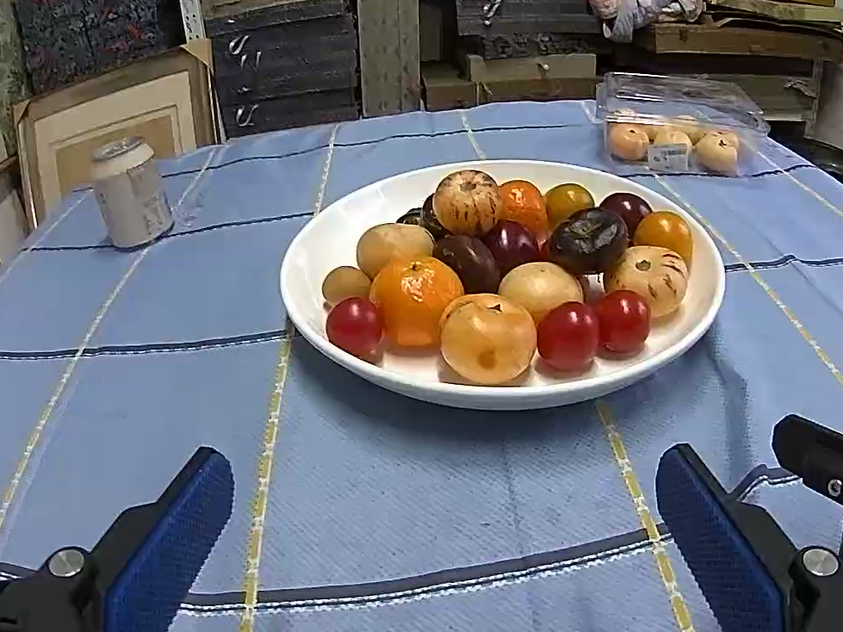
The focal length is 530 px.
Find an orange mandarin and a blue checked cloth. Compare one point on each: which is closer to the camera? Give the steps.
Orange mandarin: pixel (416, 299), depth ≈ 25.1 cm
Blue checked cloth: pixel (444, 577), depth ≈ 17.8 cm
Compare the depths: 17.8 < 25.1
Answer: blue checked cloth
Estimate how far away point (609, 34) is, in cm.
119.0
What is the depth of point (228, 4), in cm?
113.5
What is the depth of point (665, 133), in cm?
48.3
